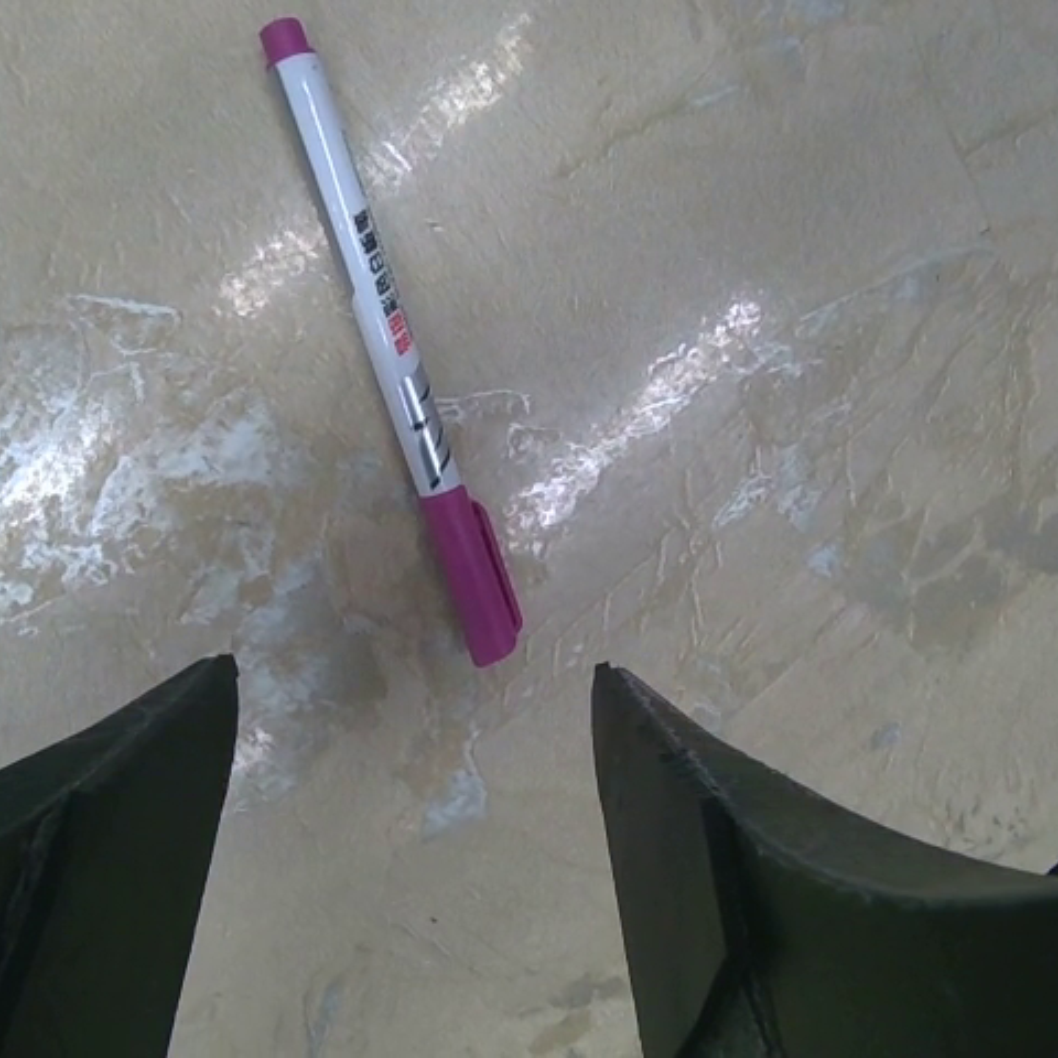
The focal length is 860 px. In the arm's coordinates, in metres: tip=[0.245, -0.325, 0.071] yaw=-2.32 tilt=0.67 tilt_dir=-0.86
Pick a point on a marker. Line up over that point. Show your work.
Marker: at (459, 527)
Spot straight below the gripper: (402, 598)
Gap right in the picture ≈ 0.012 m
Gap up in the picture ≈ 0.018 m
Picture right, in the arm's axes = (cos(yaw), sin(yaw)) = (cos(-2.32), sin(-2.32)) = (-0.681, -0.732)
Picture up, in the arm's axes = (-sin(yaw), cos(yaw)) = (0.732, -0.681)
Move = gap right × picture right + gap up × picture up = 0.012 × (-0.681, -0.732) + 0.018 × (0.732, -0.681) = (0.005, -0.021) m
Goal = tip + move = (0.245, -0.325) + (0.005, -0.021) = (0.250, -0.346) m
Distance to move = √(0.005² + (-0.021)²) = 0.022 m
Lined up before moving (within 0.02 m)? 0.022 ≥ 0.02, so no
